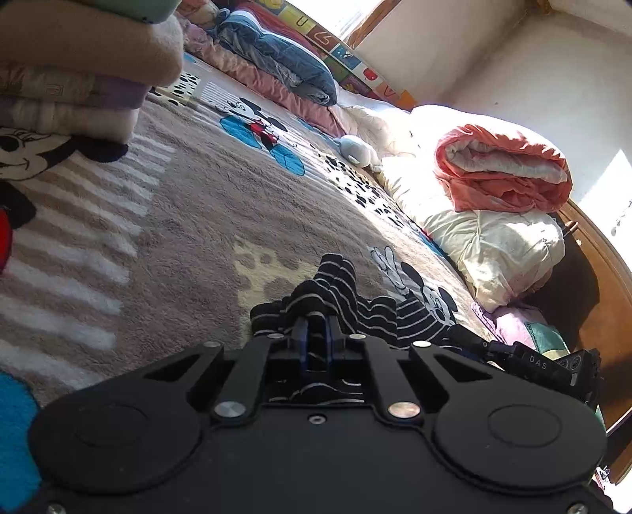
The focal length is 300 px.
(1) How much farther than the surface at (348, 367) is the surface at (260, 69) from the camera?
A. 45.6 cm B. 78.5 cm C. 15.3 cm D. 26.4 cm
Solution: B
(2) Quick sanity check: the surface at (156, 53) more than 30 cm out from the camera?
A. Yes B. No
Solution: B
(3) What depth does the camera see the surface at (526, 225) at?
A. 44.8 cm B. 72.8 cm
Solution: B
